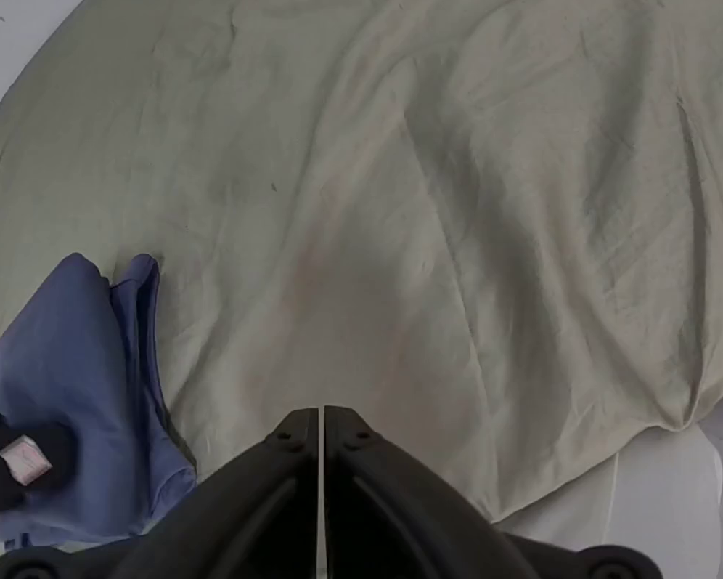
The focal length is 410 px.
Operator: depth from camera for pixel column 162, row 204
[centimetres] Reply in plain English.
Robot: 25.8 cm.
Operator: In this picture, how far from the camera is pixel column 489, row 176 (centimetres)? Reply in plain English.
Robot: Estimated at 17.0 cm.
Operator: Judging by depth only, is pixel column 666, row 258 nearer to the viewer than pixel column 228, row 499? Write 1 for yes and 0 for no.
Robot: 0
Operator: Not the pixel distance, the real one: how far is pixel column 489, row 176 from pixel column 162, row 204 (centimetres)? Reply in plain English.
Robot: Approximately 21.4 cm.
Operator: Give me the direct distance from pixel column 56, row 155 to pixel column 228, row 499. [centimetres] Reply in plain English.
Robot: 50.7 cm
